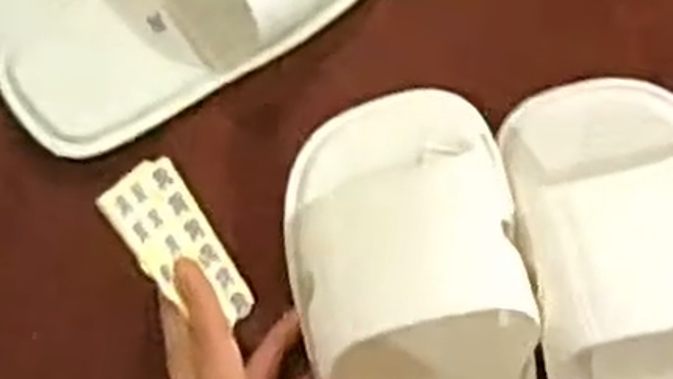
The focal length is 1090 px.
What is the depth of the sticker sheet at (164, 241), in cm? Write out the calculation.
Edges: (126, 173), (234, 327)
True size ≈ 8.8 cm
Apparent size = √((234 - 126)² + (327 - 173)²) = 188 px
Depth = focal length · true size / apparent size = 1090 · 8.8 / 188 = 51.0 cm
